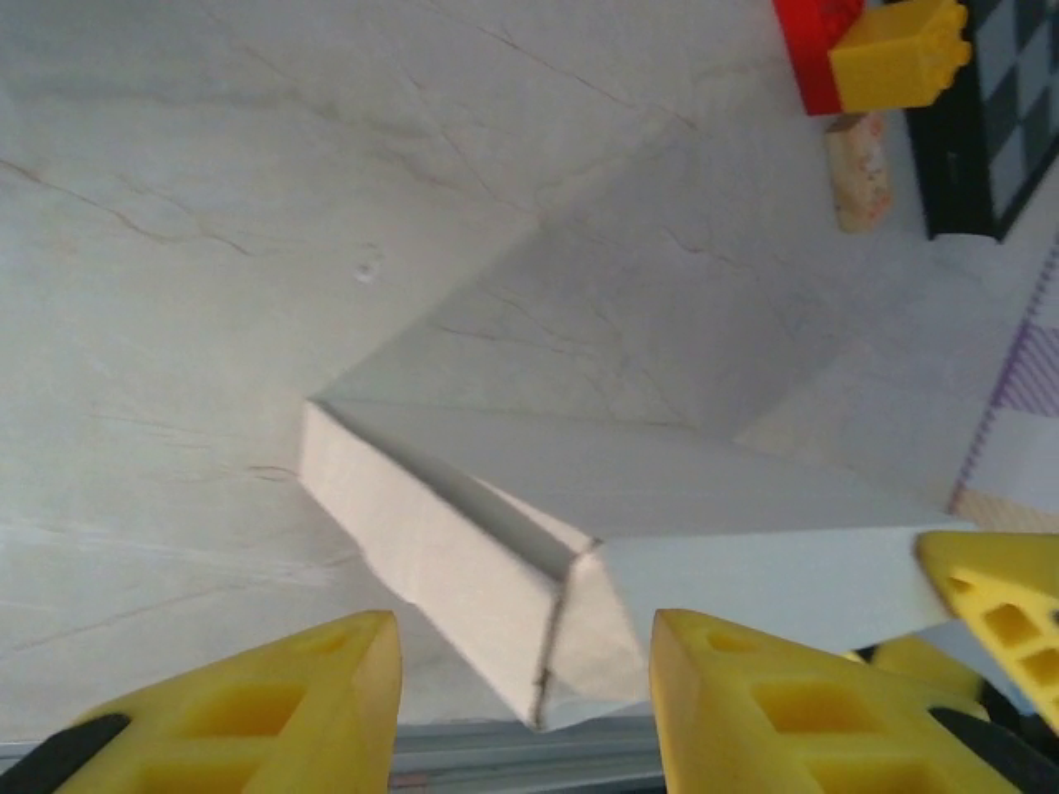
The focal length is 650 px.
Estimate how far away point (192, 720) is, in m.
0.064
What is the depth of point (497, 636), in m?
0.123
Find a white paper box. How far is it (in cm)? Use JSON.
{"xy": [538, 536], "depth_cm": 12.2}
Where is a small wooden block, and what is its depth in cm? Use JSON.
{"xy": [857, 172], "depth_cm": 33.8}
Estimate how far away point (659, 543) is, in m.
0.122
